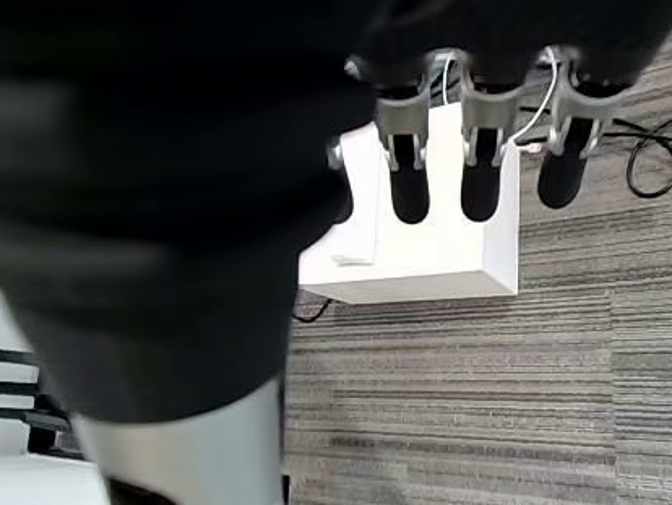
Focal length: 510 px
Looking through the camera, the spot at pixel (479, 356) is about 59 cm away.
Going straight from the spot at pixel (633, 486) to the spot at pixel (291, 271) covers 57 cm.
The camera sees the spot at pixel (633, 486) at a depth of 47 cm.
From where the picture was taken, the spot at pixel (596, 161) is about 58 cm away.
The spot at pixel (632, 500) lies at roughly 47 cm from the camera.
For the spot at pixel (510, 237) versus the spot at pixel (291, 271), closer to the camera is the spot at pixel (291, 271).
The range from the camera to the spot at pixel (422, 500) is 58 cm.
